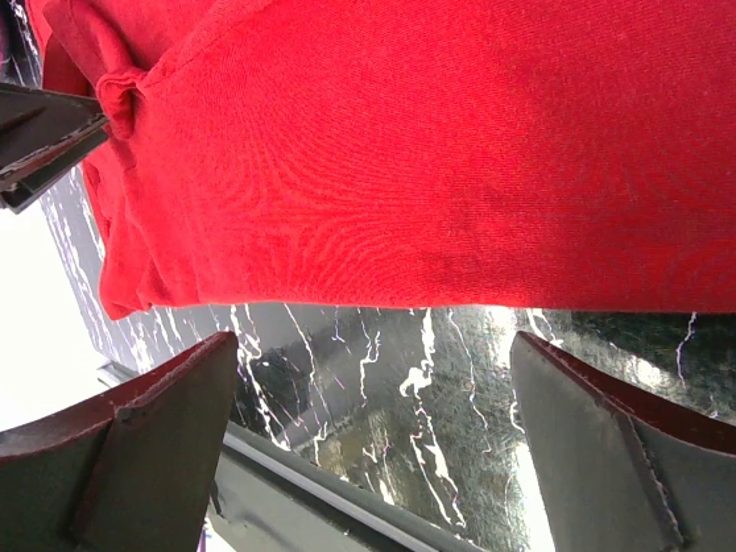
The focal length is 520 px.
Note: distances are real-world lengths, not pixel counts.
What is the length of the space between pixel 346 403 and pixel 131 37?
9.64 inches

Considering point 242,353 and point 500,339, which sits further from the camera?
point 242,353

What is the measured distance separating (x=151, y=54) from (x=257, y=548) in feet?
1.280

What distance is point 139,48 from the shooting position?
0.298 metres

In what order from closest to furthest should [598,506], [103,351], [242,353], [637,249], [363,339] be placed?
[598,506] → [637,249] → [363,339] → [242,353] → [103,351]

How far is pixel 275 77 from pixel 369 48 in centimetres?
5.6

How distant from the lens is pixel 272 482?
383mm

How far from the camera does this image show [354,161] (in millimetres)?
193

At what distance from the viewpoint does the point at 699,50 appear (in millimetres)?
104

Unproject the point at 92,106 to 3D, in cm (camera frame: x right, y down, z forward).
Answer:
(-16.8, -10.4, 31.6)

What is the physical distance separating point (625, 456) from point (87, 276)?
65.9cm

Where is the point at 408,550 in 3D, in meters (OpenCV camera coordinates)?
(0.022, 0.152, 0.282)

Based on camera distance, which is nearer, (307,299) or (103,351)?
(307,299)

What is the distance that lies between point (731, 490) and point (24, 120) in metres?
0.354

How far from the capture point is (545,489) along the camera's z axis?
0.121 m

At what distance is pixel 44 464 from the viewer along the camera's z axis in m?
0.065

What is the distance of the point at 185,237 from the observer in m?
0.327

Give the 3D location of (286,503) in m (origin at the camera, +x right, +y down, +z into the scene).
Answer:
(-0.058, 0.162, 0.366)

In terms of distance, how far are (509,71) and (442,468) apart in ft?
0.526

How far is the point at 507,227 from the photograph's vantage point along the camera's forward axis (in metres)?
0.151

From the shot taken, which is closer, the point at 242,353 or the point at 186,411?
the point at 186,411

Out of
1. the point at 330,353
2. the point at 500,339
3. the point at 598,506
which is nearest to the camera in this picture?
the point at 598,506

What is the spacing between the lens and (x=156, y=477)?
0.315ft
